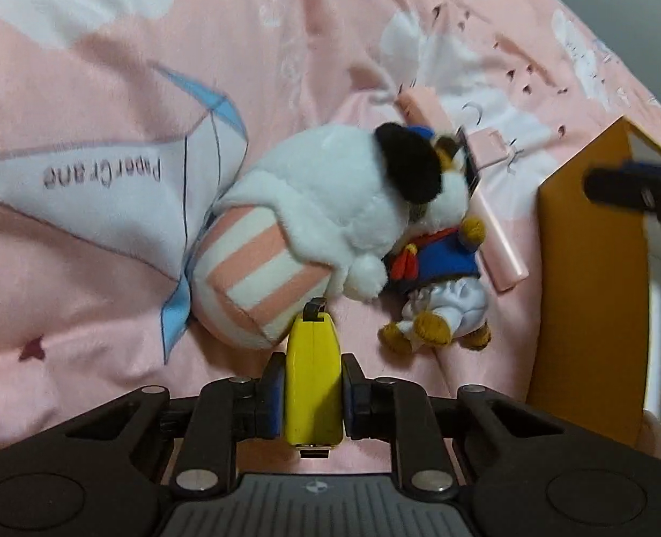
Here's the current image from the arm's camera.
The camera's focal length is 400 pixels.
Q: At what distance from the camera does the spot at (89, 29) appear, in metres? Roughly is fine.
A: approx. 0.10 m
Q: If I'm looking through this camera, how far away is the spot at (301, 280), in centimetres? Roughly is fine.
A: approx. 15 cm
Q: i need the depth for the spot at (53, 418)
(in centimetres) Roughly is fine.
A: approx. 9 cm
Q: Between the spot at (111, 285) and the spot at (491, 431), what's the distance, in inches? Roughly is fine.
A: approx. 5 in
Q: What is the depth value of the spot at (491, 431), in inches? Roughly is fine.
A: approx. 3 in
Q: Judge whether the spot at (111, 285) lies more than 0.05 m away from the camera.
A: yes
